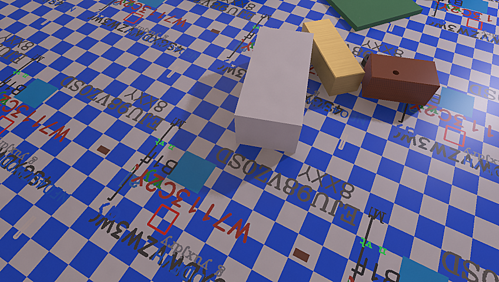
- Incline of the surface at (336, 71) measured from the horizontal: 1 degree
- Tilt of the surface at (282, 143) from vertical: 0 degrees
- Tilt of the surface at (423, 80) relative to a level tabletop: 1 degree
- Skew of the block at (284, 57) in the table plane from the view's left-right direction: 79 degrees
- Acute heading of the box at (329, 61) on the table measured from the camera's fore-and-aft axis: 15 degrees
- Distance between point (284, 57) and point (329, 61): 5 cm
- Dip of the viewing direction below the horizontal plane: 57 degrees
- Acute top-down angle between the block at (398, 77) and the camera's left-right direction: 11 degrees
